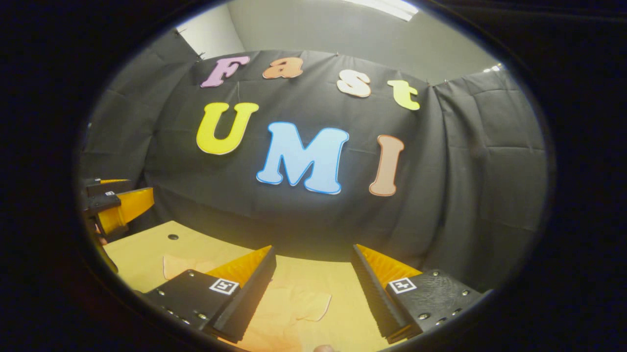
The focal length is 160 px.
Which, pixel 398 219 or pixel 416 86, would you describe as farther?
pixel 416 86

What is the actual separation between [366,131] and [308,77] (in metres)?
0.469

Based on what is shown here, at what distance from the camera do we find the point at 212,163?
1.993ft

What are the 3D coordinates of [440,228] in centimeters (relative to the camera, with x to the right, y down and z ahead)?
(64.8, 28.1, 56.5)

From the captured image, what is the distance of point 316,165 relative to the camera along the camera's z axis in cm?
64.1

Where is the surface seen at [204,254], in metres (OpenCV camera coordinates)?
(-0.427, 0.331, 0.433)

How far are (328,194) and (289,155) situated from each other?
24.4 centimetres

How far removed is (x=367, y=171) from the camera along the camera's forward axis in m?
0.651

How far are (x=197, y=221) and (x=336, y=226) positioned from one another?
0.669 meters

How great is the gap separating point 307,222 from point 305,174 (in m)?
0.226

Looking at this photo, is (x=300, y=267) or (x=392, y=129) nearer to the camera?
(x=300, y=267)

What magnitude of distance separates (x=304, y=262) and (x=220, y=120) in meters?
0.859

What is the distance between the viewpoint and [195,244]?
464 mm

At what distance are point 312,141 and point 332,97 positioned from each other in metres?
0.307

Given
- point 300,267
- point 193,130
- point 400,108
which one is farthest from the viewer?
point 400,108

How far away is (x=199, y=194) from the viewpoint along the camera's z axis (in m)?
0.592

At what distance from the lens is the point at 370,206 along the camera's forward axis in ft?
2.123

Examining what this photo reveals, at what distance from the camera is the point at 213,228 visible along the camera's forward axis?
1.942 ft

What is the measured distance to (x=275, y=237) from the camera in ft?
2.013

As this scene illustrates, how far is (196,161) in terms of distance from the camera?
1.956ft

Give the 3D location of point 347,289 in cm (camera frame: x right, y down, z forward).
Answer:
(12.1, 44.6, 42.0)

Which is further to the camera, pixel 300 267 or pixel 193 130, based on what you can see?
pixel 193 130

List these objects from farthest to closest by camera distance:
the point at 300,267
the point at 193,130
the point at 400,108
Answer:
the point at 400,108 > the point at 193,130 > the point at 300,267
